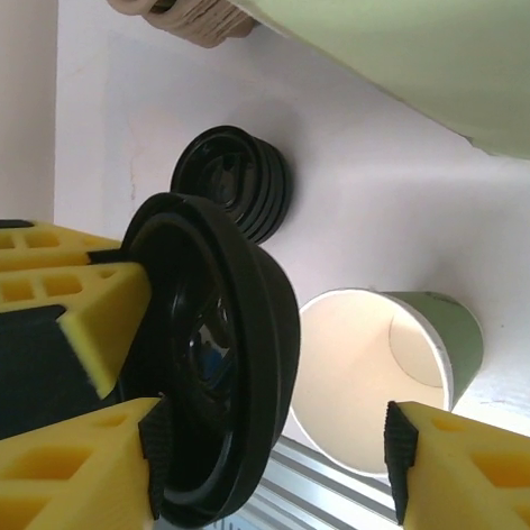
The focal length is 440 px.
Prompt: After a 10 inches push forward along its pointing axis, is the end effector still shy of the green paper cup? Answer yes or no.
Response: No.

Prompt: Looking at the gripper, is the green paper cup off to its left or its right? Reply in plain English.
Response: To reach the green paper cup, the hand has to go right.

